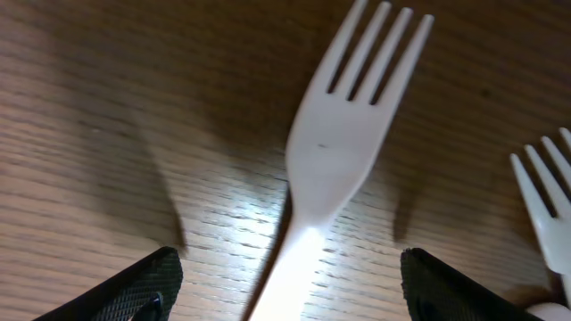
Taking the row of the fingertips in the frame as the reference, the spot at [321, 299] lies below it.
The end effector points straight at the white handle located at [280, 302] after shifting 0.2 centimeters left and 2.6 centimeters down.
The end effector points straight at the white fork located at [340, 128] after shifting 1.6 centimeters right and 4.3 centimeters up.
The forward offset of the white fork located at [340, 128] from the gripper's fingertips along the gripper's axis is 1.0 centimeters.
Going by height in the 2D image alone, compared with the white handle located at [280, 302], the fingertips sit higher.
